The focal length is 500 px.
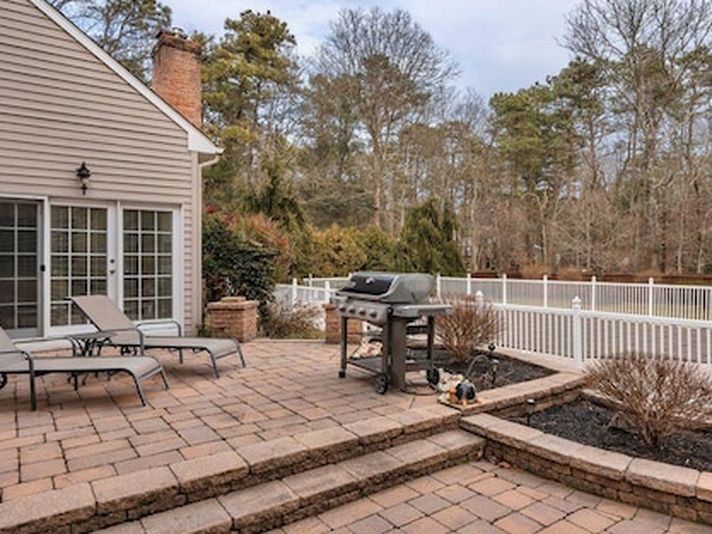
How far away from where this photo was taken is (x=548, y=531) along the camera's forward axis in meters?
2.39

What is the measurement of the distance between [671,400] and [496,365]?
2.12 metres

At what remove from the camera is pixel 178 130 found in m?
7.15

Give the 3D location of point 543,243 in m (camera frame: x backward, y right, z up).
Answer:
(-21.22, 8.27, 1.05)

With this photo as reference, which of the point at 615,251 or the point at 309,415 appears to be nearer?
the point at 309,415

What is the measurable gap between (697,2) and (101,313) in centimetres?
1951

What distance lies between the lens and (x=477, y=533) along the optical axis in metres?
2.40

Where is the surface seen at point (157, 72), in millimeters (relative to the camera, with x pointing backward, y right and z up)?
(-8295, -3053, 3058)

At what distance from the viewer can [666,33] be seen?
1608 centimetres

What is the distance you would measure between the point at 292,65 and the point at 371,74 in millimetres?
2974

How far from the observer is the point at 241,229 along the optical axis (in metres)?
9.51

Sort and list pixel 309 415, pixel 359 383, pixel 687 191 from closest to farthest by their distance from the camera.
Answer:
1. pixel 309 415
2. pixel 359 383
3. pixel 687 191

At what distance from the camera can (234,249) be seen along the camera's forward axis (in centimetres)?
862

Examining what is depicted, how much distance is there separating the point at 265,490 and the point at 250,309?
15.6 ft

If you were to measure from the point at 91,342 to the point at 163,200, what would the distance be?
7.70ft

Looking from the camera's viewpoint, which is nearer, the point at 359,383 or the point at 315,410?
the point at 315,410

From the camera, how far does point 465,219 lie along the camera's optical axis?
2269 centimetres

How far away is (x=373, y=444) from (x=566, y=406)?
200 centimetres

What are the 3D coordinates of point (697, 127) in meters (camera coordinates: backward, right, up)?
(-17.05, 12.50, 5.13)

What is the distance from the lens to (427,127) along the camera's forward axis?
20098mm

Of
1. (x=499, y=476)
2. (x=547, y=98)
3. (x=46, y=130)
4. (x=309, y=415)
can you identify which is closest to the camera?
(x=499, y=476)

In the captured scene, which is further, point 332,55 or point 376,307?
point 332,55

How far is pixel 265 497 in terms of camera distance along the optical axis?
8.63 ft
